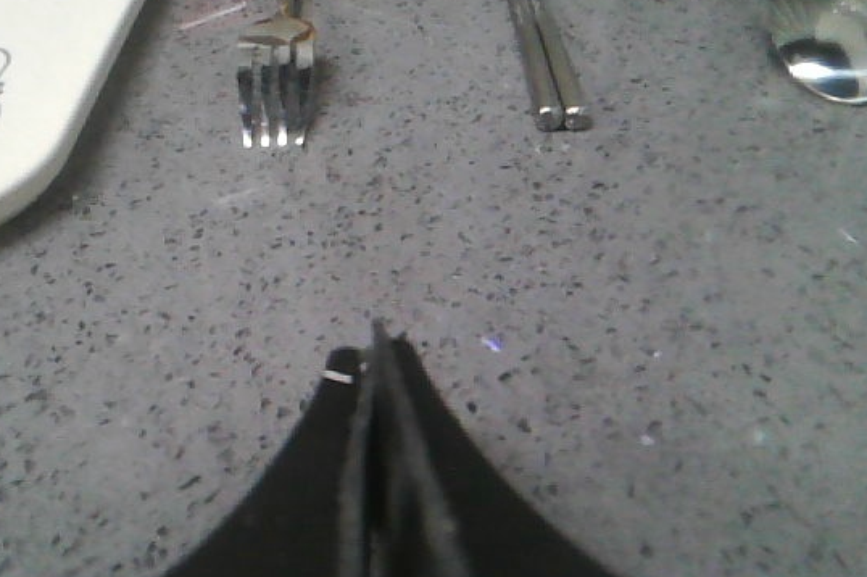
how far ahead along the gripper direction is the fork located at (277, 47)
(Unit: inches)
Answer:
around 5.0 inches
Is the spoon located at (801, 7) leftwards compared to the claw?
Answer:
no
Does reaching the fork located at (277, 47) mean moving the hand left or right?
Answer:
left
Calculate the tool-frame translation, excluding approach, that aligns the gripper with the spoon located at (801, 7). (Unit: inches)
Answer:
right by 5.3 inches, then up by 1.4 inches
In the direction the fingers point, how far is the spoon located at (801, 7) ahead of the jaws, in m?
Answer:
around 0.159 metres
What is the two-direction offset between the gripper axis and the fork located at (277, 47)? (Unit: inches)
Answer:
left by 1.1 inches, then up by 1.2 inches
